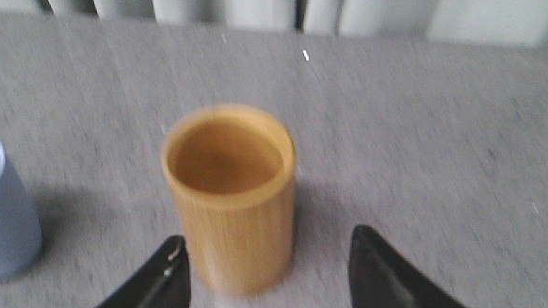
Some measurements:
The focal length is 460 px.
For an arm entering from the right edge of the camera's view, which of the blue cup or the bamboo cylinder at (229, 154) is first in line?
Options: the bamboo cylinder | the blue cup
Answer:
the bamboo cylinder
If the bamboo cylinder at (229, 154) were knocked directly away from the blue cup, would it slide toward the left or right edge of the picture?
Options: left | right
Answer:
right
